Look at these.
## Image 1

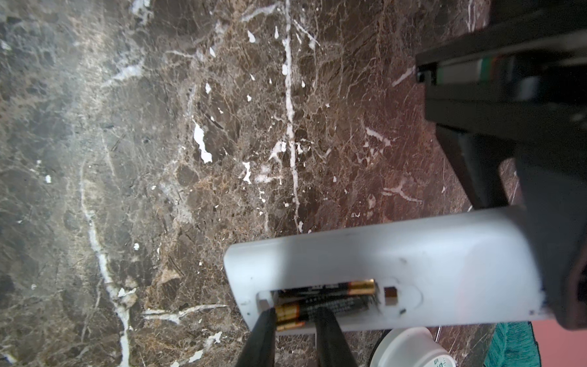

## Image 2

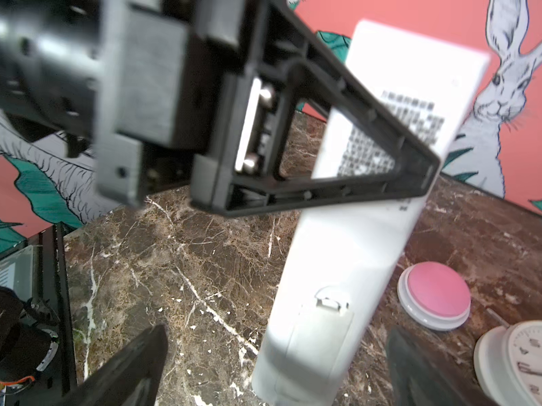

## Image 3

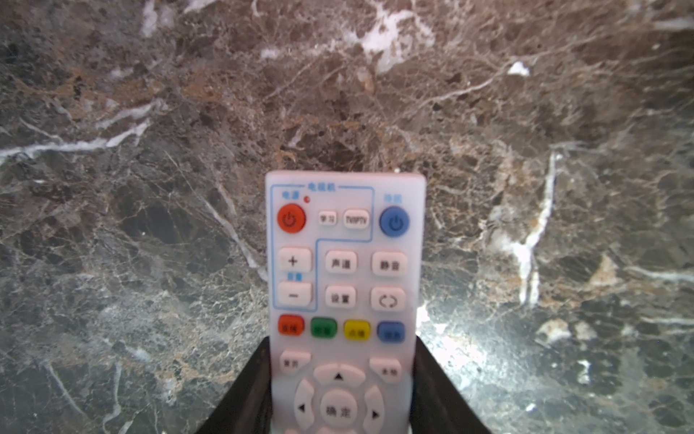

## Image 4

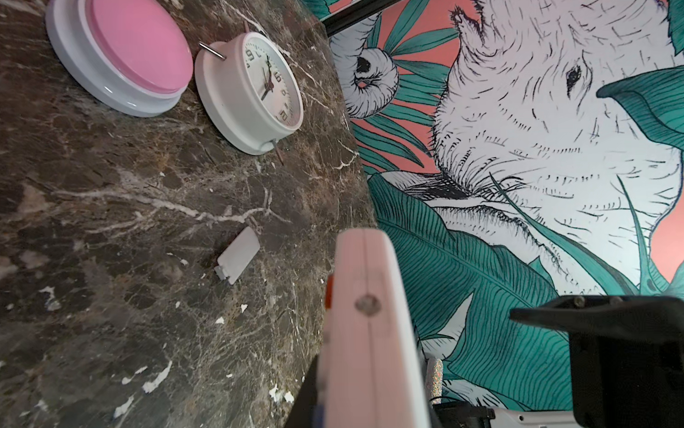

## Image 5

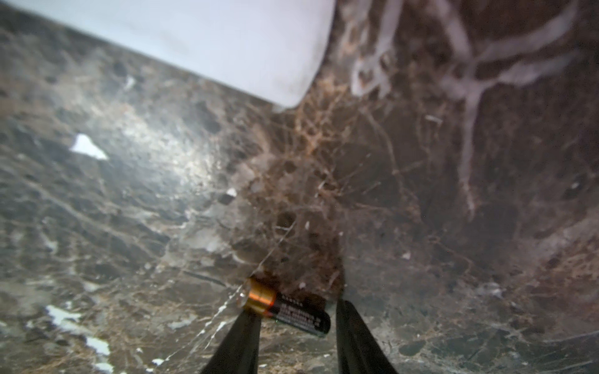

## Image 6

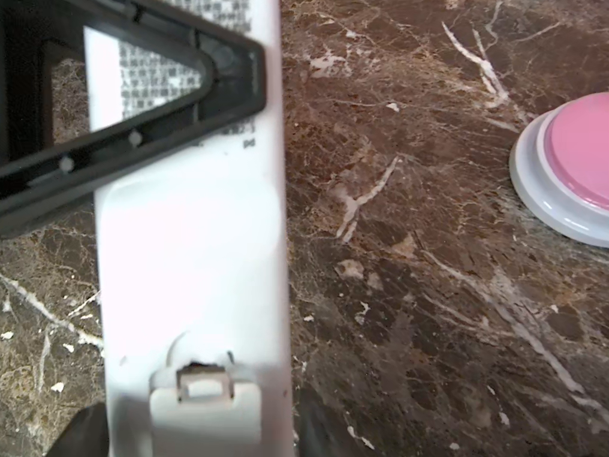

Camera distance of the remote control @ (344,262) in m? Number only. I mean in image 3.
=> 0.074
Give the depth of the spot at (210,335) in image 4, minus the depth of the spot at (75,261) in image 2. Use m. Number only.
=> -0.222
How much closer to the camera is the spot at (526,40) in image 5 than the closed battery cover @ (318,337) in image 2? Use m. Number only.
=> 0.059
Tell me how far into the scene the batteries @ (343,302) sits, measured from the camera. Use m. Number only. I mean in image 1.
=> 0.086
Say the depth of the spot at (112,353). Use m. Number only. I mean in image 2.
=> 0.340
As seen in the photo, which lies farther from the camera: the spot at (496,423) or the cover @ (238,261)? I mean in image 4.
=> spot at (496,423)
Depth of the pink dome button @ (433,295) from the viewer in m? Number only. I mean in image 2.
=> 0.293
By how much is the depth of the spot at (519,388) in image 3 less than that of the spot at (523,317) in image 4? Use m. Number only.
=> 0.031
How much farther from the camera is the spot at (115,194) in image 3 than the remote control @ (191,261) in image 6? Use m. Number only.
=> 0.045
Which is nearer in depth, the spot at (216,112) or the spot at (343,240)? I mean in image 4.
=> spot at (343,240)
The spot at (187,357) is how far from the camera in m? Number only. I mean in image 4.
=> 0.232
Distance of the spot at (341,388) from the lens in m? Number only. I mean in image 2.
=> 0.270
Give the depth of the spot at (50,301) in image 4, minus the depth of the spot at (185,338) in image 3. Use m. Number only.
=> 0.034
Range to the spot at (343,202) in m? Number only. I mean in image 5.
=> 0.071
